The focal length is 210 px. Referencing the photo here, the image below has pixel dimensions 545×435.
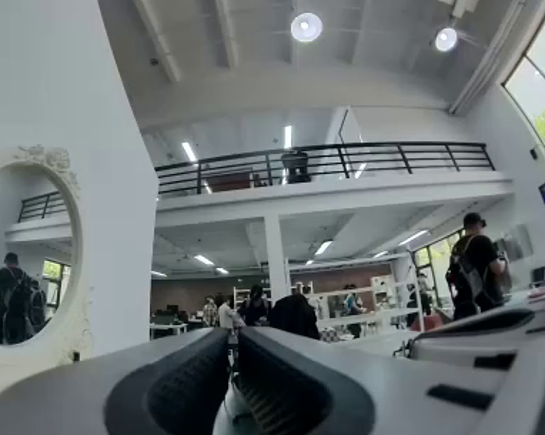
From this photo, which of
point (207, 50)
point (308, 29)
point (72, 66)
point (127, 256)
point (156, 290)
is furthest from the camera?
point (156, 290)

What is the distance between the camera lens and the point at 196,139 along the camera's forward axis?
16.023ft

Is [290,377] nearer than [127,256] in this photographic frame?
Yes

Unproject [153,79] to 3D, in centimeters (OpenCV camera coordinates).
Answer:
(-253.2, -315.7, 383.1)

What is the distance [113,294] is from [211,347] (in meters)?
1.05

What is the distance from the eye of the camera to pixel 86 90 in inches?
26.11

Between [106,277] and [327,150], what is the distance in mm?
4098

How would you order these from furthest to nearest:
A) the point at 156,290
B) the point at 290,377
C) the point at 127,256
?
1. the point at 156,290
2. the point at 127,256
3. the point at 290,377

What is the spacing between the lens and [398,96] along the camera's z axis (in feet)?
14.80

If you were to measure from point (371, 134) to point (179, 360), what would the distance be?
5140 millimetres

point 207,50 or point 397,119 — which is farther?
point 397,119

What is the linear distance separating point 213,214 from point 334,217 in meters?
2.09

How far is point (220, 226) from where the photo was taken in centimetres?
345.6

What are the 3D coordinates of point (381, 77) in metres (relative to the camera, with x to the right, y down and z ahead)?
(2.720, -3.298, 4.525)

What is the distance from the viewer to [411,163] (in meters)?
4.00

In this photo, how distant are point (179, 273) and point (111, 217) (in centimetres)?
563.2

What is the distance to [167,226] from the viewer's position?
10.505 ft

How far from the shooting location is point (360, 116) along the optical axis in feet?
14.77

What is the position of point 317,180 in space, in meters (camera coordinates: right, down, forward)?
(0.800, -0.652, 3.811)

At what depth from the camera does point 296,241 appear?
15.576 feet

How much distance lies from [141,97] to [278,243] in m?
4.55

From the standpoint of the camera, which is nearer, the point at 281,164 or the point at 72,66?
the point at 72,66

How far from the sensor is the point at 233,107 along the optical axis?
13.832 feet
